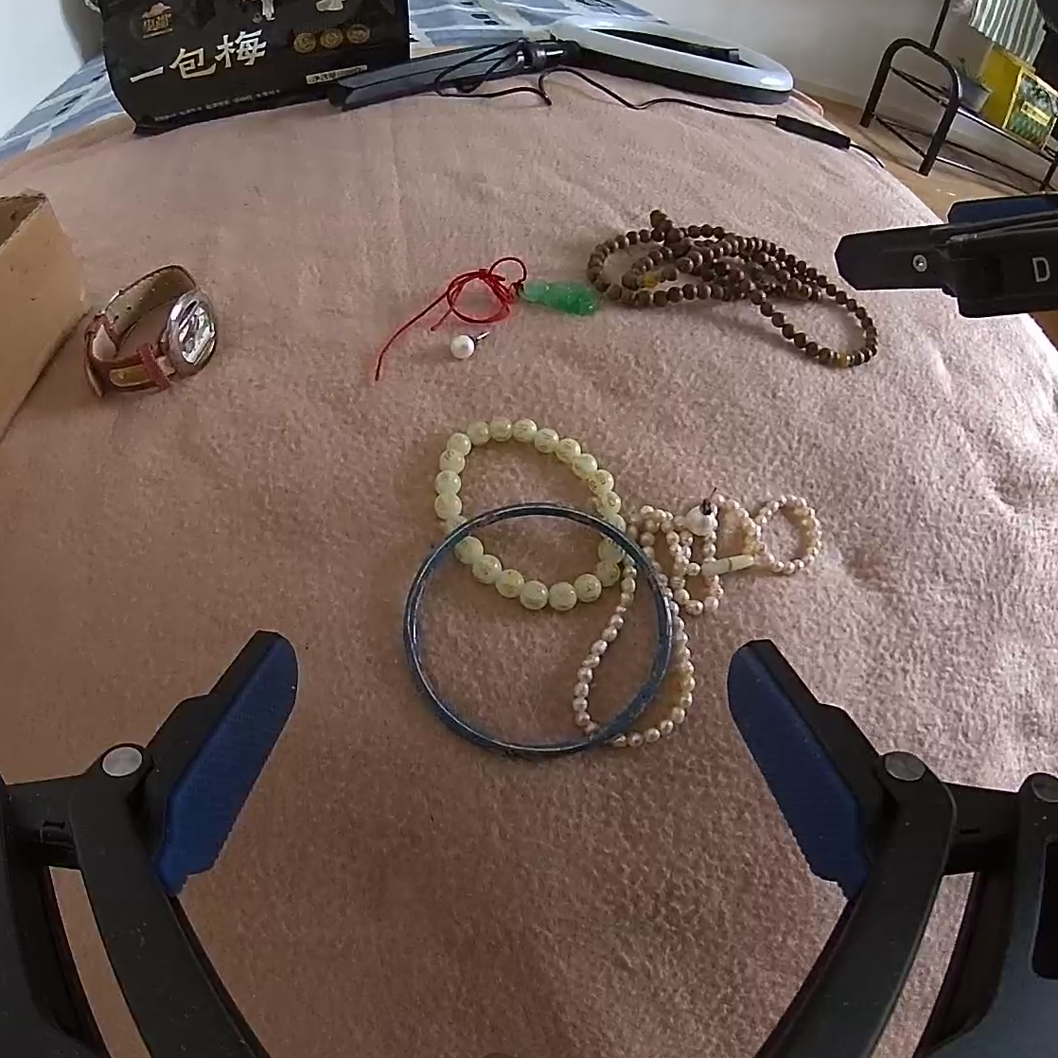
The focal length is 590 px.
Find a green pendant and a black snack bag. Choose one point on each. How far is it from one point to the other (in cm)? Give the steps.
Green pendant: pixel (570, 297), depth ≈ 22.4 cm
Black snack bag: pixel (265, 15), depth ≈ 29.3 cm
Gap in the image plane ≈ 33.0 cm
Depth gap = 29.3 − 22.4 = 6.9 cm
Straight-line distance = √(gap in the image plane² + depth gap²) = √(33.0² + 6.9²) = 33.7 cm
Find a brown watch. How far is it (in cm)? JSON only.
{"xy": [185, 344], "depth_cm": 19.1}
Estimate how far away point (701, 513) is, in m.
0.168
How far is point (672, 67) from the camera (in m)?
0.387
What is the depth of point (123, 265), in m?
0.236
